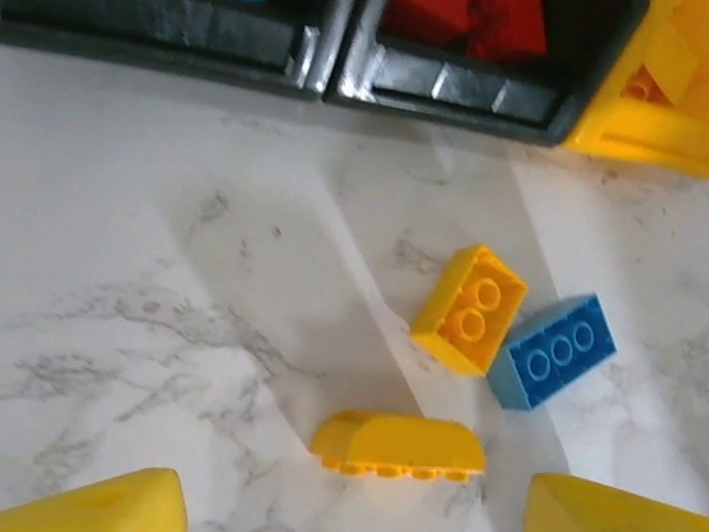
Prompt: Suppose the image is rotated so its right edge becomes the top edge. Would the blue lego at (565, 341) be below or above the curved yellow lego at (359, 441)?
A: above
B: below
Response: A

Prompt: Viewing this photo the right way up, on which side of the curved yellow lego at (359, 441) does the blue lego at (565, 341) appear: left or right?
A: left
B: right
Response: B

